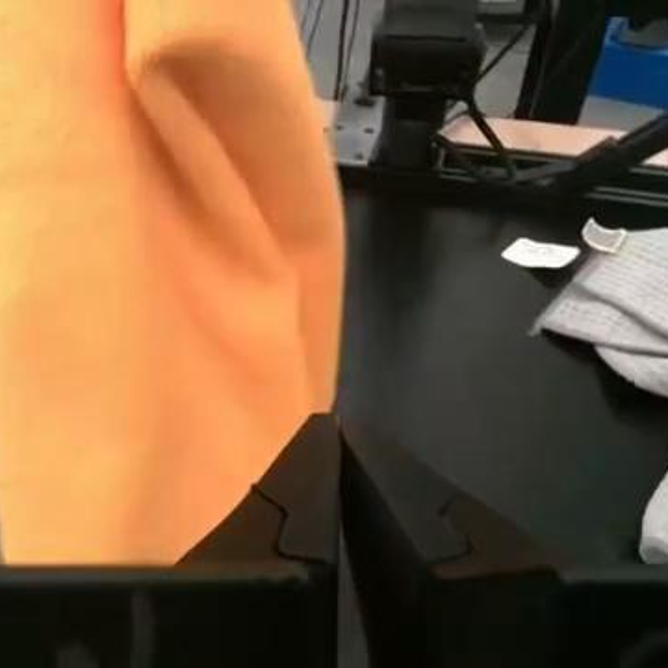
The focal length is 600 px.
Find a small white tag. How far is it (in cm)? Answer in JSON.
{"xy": [535, 256], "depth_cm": 47.4}
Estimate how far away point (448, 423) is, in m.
0.363
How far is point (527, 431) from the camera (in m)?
0.357
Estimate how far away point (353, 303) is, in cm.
44.4
